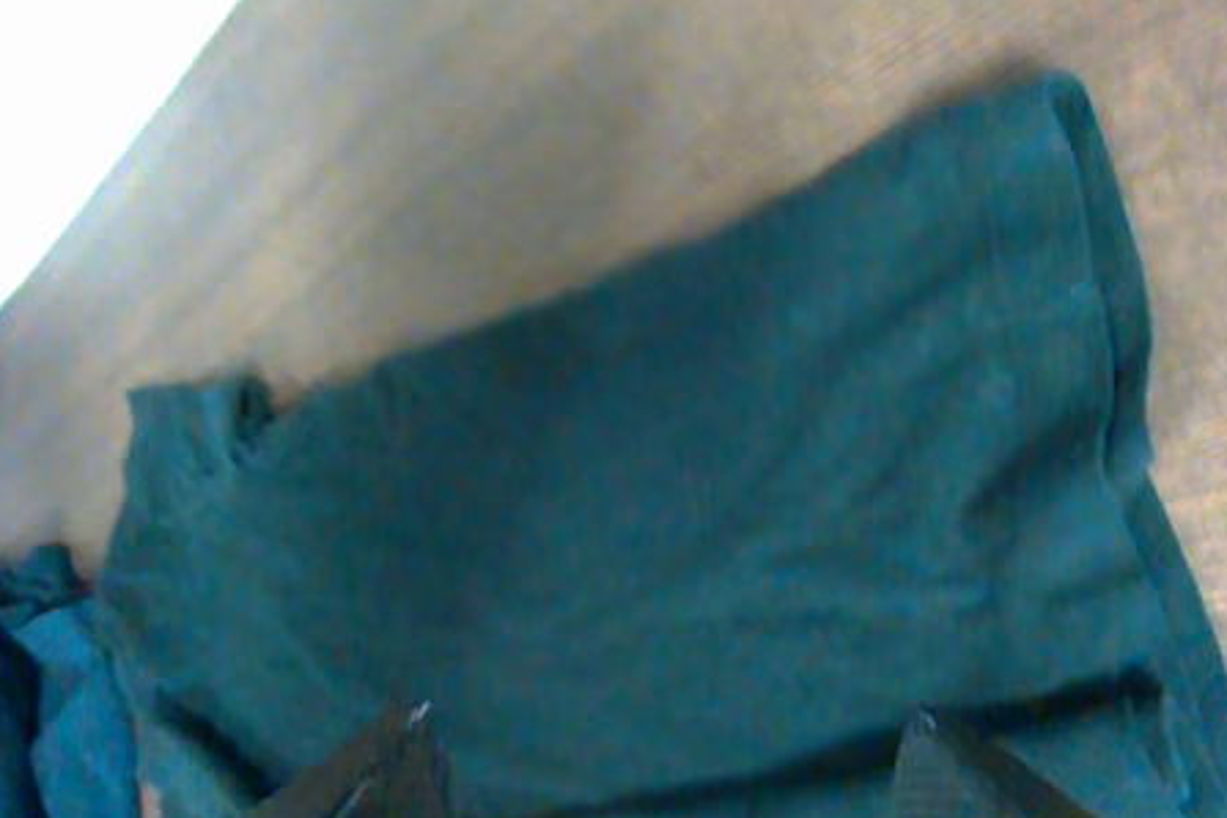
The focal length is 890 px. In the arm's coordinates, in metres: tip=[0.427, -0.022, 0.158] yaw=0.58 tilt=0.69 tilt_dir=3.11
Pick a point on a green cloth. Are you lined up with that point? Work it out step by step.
Green cloth: at (734, 511)
Spot straight below the gripper: (1026, 531)
Offset right in the image ≈ -0.088 m
Offset up in the image ≈ -0.003 m
Image right, in the arm's axes = (cos(yaw), sin(yaw)) = (cos(0.58), sin(0.58)) = (0.836, 0.548)
Image up, in the arm's axes = (-sin(yaw), cos(yaw)) = (-0.548, 0.836)
Move = offset right · image right + offset up · image up = -0.088 · (0.836, 0.548) + (-0.003) · (-0.548, 0.836) = (-0.072, -0.051) m
New position = tip + move = (0.427, -0.022) + (-0.072, -0.051) = (0.355, -0.073) m
Distance to move = √((-0.072)² + (-0.051)²) = 0.088 m
Lined up (within 0.02 m)? 0.088 ≥ 0.02, so no
